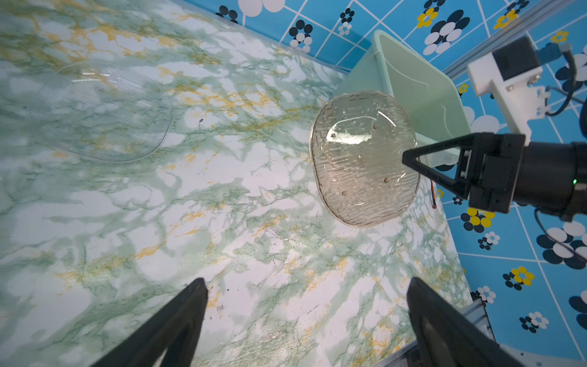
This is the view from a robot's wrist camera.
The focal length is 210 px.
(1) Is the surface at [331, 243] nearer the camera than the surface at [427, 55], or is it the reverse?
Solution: The surface at [331, 243].
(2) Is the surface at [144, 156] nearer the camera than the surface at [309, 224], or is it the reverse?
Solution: The surface at [144, 156].
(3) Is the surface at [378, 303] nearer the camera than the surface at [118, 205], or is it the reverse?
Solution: The surface at [118, 205].
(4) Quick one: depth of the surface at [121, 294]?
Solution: 26 centimeters.
